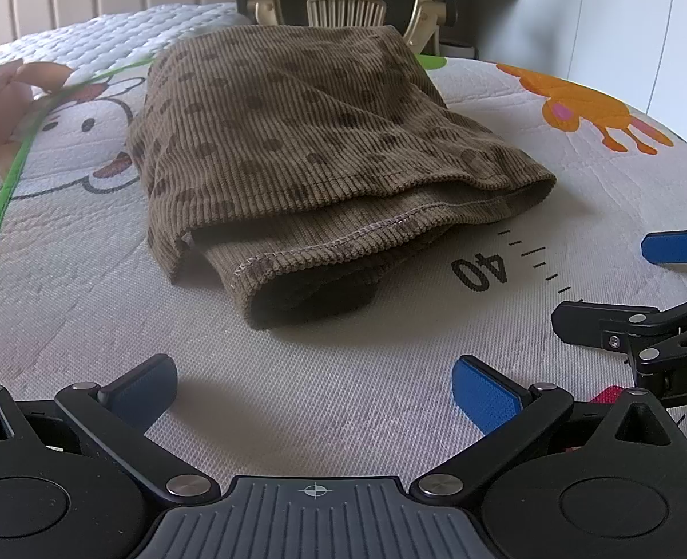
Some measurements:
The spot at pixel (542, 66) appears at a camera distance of 47in.
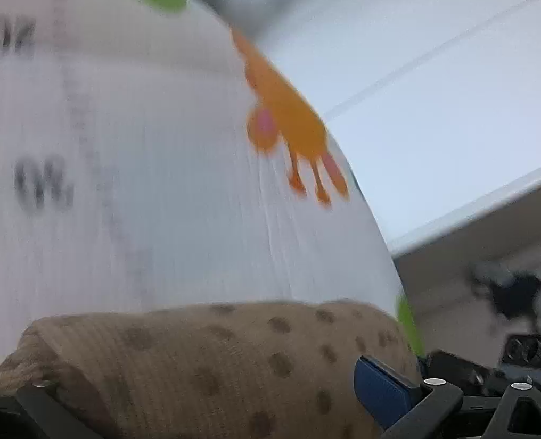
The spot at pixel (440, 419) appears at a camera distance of 3in.
